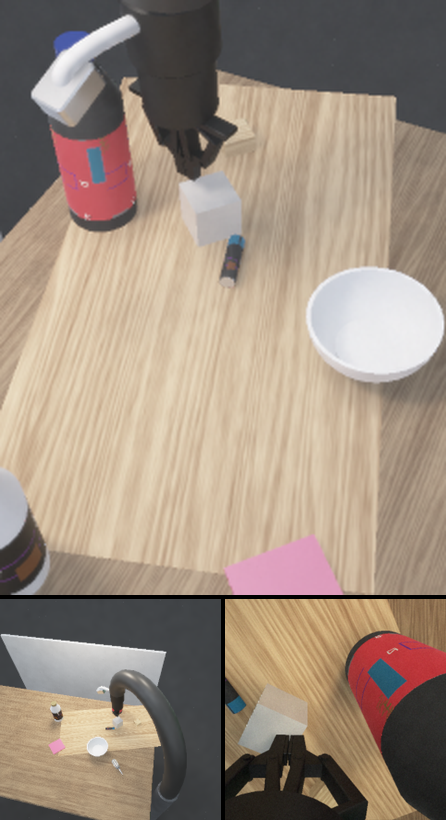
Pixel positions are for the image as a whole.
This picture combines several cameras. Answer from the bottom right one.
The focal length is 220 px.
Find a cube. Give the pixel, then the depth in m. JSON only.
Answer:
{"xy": [273, 719], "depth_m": 0.165}

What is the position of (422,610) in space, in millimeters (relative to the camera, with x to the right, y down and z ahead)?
(69, -80, 181)

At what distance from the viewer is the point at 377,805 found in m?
0.284

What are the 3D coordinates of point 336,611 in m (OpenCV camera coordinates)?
(0.000, -0.078, 0.172)

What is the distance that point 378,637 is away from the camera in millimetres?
165

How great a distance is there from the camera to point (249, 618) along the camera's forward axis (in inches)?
6.54

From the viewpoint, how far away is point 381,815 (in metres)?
0.292

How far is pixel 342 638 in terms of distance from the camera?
0.183 meters

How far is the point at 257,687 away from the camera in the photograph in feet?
0.636

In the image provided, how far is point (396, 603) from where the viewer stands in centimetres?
17.6

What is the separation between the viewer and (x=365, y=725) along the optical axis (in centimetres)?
22.6
